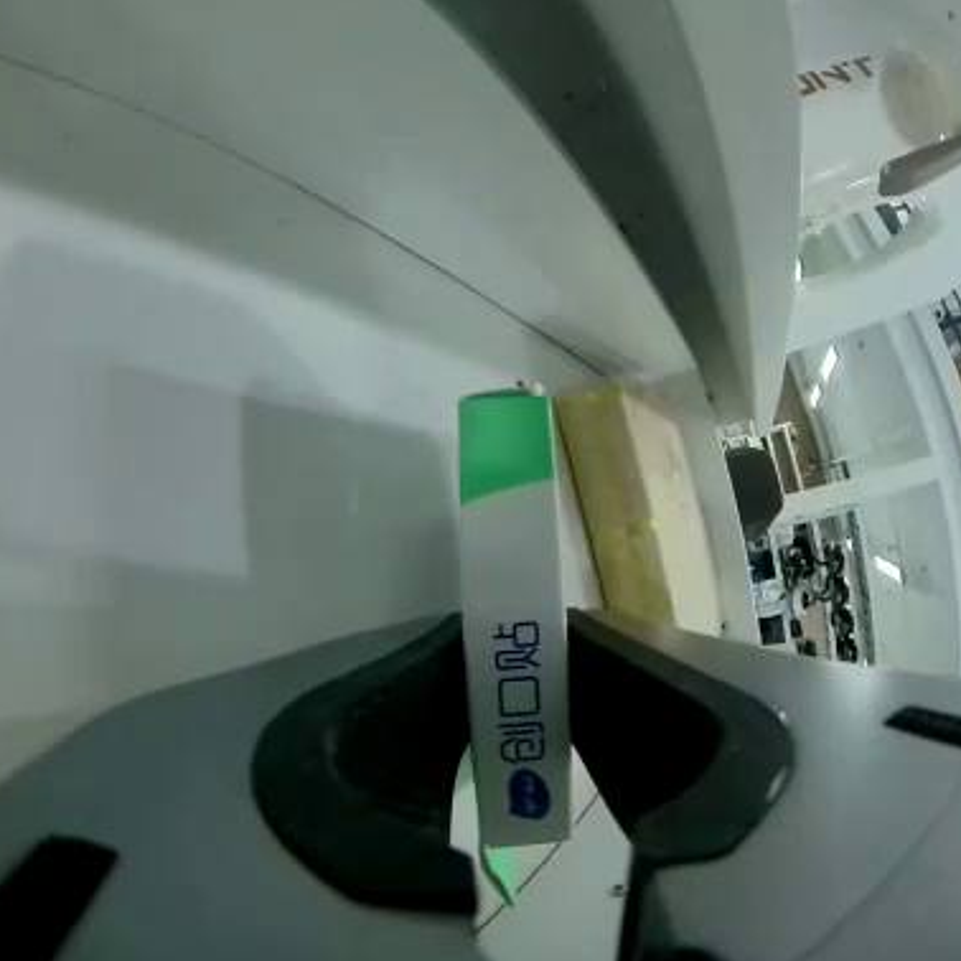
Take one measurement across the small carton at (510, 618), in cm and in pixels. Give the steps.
Actual span: about 2.3 cm
Edges: (464, 621), (566, 615)
Span in pixels = sqrt((566 - 464)^2 + (621 - 615)^2) = 102 px
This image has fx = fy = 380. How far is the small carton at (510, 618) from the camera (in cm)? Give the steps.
Distance from the camera = focal length * actual span / span in pixels = 380 * 2.3 / 102 = 8.6 cm
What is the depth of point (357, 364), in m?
0.125
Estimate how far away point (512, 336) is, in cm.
21.3
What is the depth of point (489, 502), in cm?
8.5
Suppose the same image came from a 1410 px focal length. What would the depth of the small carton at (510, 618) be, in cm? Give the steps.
Distance from the camera = focal length * actual span / span in pixels = 1410 * 2.3 / 102 = 31.8 cm
